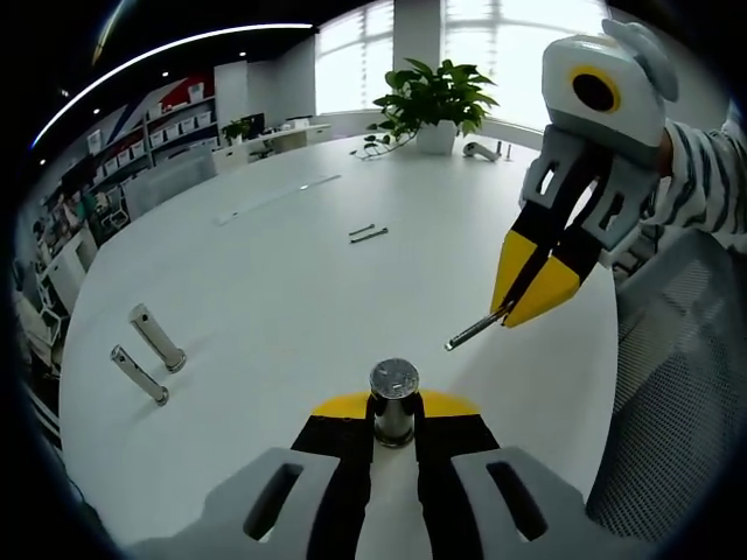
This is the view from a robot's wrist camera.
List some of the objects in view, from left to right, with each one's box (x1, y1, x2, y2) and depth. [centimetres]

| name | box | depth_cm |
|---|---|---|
| green potted plant | [222, 120, 249, 146] | 220.6 |
| green potted plant | [363, 58, 497, 159] | 60.8 |

